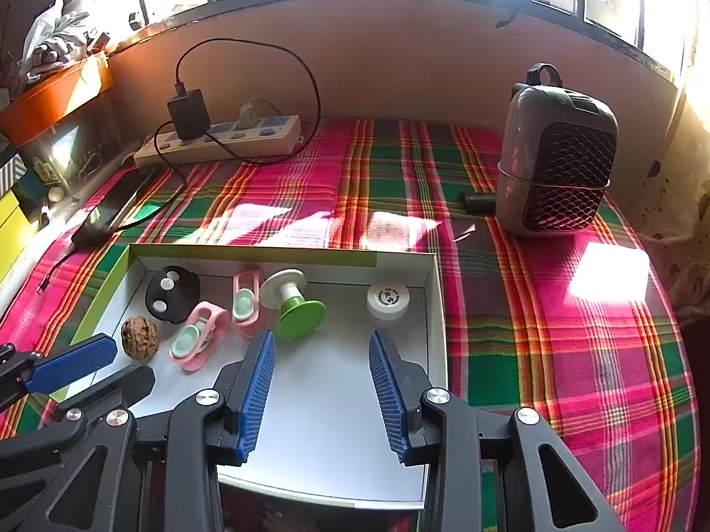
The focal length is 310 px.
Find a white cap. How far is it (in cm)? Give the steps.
Pixel: (386, 300)
Edges: (367, 301), (409, 301)
Size in pixels = 409 - 367 = 42 px
Physical size: about 2.6 cm
Distance from the camera = focal length * physical size / size in pixels = 310 * 2.6 / 42 = 19.2 cm
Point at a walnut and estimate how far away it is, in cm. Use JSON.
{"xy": [138, 332], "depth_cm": 17.9}
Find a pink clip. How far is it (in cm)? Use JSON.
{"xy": [208, 323], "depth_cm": 18.6}
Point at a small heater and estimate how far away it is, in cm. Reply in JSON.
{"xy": [560, 144], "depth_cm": 16.3}
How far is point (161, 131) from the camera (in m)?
0.495
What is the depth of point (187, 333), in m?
0.180
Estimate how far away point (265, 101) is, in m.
0.420
